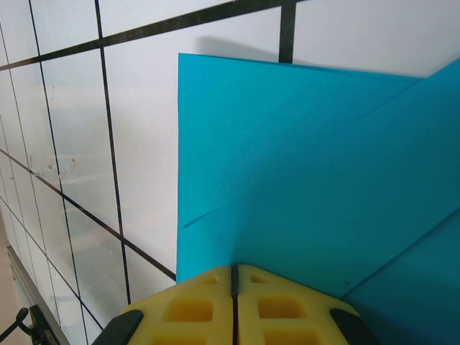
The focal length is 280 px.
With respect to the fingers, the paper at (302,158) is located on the right.
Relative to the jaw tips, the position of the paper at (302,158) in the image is higher.
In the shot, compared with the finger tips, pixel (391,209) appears higher.
